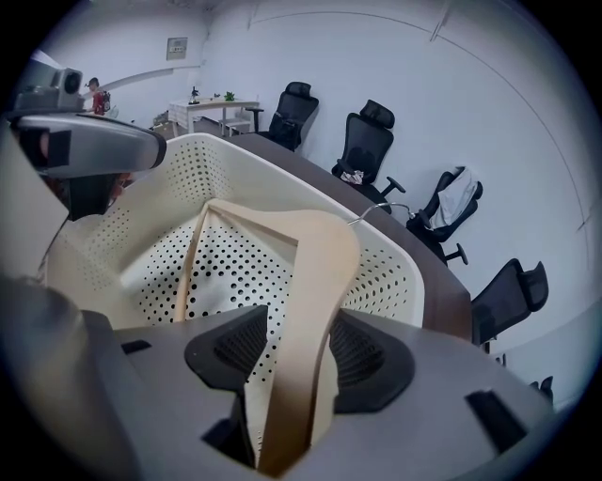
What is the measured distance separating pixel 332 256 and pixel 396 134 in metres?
1.652

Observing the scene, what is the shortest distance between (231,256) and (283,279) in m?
0.093

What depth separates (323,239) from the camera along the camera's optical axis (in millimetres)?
106

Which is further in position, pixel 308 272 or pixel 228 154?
pixel 228 154

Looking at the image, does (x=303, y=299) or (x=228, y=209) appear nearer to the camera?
(x=303, y=299)

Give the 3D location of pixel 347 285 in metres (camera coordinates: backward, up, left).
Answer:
(-0.081, -0.028, -0.028)

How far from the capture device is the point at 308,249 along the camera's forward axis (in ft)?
0.340

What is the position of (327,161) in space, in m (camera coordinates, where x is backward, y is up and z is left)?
(-1.647, 0.983, -0.332)

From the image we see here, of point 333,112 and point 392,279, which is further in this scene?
point 333,112

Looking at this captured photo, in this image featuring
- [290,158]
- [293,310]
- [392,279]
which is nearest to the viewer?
[293,310]

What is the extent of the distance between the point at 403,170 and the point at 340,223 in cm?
160.3

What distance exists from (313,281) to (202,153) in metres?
0.264

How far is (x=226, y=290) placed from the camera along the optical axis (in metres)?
0.189

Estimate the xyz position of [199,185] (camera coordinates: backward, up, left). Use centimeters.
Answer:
(-22.9, 10.2, 19.3)

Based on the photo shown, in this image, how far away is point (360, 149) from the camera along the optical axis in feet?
3.741

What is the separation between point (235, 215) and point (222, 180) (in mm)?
87

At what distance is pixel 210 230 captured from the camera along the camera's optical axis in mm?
236

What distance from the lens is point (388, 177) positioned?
3.833 ft

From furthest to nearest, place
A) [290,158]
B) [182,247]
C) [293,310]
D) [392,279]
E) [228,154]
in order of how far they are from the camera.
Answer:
[290,158]
[182,247]
[228,154]
[392,279]
[293,310]

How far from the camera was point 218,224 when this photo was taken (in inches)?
9.81

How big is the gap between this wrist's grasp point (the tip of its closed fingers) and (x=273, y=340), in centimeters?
10.7

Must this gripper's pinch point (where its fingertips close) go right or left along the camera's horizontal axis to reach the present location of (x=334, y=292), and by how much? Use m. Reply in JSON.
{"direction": "right", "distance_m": 0.026}

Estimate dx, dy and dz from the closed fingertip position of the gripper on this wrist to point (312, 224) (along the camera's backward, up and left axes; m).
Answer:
(-0.012, 0.065, -0.017)

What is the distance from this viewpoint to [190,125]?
1.099 meters

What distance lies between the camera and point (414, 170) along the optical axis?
110.4 cm

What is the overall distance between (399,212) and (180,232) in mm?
1800

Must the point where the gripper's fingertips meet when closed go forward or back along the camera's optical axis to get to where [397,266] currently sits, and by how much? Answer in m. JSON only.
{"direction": "forward", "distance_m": 0.022}
